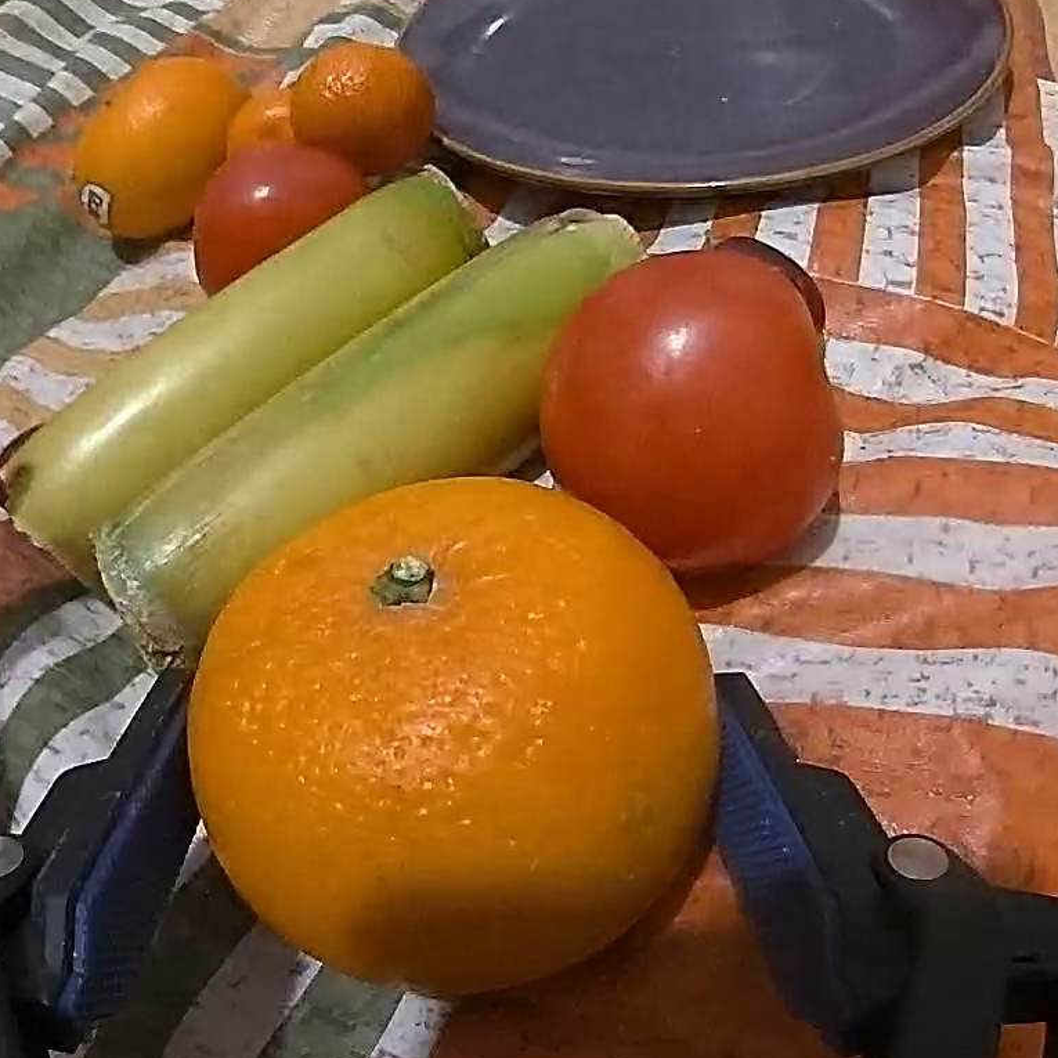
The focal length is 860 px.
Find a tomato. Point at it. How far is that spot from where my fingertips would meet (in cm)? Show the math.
Where the fingertips would meet: pixel (456, 714), depth ≈ 12.9 cm
Tomato: pixel (689, 407), depth ≈ 11.6 cm
Forward = object depth - fingertip depth = 11.6 - 12.9 = -1.3 cm
Right of the fingertips ≈ 3.2 cm
Down from the fingertips ≈ -4.6 cm
Distance = √(forward² + right² + down²) = √((-1.3)² + 3.2² + (-4.6)²) = 5.8 cm
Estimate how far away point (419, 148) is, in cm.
21.0
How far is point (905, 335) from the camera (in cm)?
15.5
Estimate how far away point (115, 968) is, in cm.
7.0
